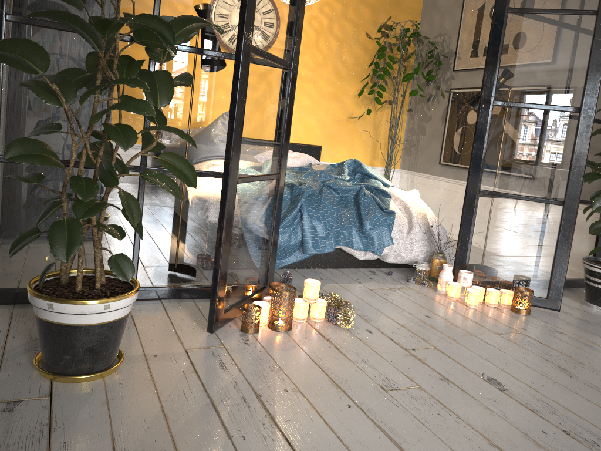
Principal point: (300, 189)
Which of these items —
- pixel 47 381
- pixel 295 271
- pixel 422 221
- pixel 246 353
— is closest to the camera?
pixel 47 381

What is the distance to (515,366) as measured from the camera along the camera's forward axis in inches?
88.7

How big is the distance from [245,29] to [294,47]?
1.84 feet

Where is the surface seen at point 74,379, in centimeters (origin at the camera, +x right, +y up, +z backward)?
(-73, -61, -168)

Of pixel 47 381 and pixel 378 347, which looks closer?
pixel 47 381

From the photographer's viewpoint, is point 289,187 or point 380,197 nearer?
point 289,187

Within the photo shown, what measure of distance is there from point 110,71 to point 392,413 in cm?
147

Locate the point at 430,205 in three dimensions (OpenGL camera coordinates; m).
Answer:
(1.43, -0.17, -5.72)

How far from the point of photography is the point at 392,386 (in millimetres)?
1943

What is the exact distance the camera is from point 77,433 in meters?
1.44

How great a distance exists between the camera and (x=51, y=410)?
1.53 meters

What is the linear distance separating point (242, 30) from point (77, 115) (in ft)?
2.75

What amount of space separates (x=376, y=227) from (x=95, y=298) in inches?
82.6

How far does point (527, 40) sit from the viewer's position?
10.2ft

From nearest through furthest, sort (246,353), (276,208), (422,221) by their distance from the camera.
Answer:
1. (246,353)
2. (276,208)
3. (422,221)

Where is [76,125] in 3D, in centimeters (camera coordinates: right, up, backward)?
(-99, 28, -228)

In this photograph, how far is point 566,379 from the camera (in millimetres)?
2185

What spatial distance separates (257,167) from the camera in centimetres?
240

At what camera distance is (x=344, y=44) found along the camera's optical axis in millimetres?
5696

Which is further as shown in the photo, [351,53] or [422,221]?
[351,53]

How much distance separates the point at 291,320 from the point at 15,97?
153cm

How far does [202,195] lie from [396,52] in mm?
4099

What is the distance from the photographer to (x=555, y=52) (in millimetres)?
3055
